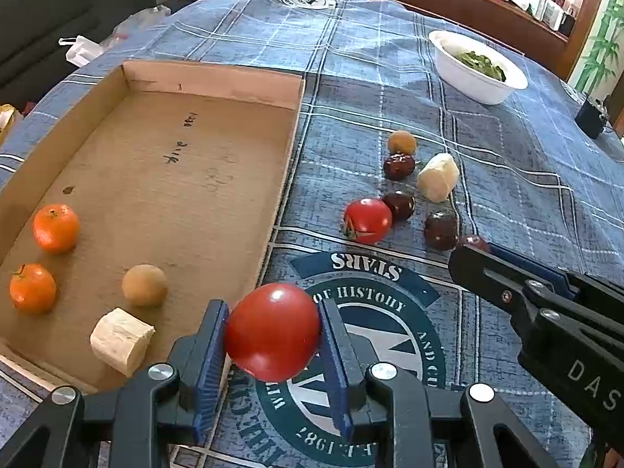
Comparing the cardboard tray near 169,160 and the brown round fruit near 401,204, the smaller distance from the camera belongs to the brown round fruit.
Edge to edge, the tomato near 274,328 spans 0.031 m.
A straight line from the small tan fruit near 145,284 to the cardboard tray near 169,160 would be 0.123 m long.
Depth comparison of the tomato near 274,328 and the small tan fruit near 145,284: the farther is the small tan fruit.
